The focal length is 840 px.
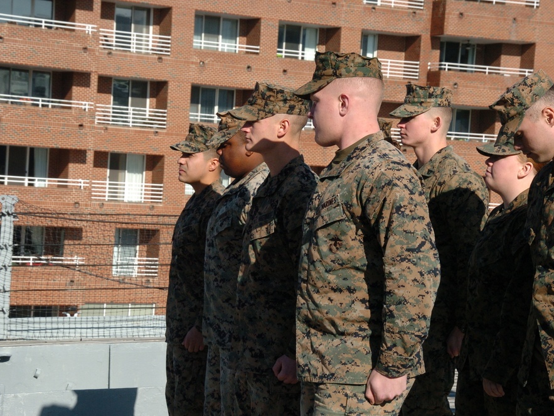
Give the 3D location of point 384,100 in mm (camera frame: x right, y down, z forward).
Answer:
(4078, -4043, 31586)

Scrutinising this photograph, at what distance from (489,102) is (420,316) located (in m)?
30.4

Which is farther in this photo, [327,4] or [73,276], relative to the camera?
[327,4]

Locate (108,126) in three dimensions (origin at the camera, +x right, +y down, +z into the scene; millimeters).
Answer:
(-5694, -2752, 28323)

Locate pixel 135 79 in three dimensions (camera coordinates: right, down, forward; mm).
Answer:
(-4947, -4496, 29306)

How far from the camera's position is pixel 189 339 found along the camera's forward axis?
519 centimetres

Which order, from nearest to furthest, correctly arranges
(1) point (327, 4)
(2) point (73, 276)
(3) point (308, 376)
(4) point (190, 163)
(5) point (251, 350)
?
1. (3) point (308, 376)
2. (5) point (251, 350)
3. (4) point (190, 163)
4. (2) point (73, 276)
5. (1) point (327, 4)

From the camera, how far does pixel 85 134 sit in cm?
2745

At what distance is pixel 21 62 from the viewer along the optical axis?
26.6 metres

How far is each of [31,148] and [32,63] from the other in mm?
2987

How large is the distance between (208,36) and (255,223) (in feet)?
89.4

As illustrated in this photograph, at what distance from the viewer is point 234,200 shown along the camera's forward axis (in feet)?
15.3

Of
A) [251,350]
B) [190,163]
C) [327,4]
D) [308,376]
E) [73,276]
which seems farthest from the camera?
[327,4]

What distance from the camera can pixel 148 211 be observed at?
92.9 feet

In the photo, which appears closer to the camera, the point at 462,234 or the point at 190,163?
the point at 462,234

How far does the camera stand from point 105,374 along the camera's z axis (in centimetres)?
704

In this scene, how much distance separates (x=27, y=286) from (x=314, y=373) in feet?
75.9

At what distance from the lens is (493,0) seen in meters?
33.1

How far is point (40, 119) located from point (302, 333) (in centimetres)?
2502

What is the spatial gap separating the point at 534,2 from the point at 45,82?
1923cm

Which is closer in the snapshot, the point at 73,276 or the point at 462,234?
the point at 462,234

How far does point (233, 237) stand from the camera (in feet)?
15.0

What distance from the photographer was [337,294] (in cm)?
316
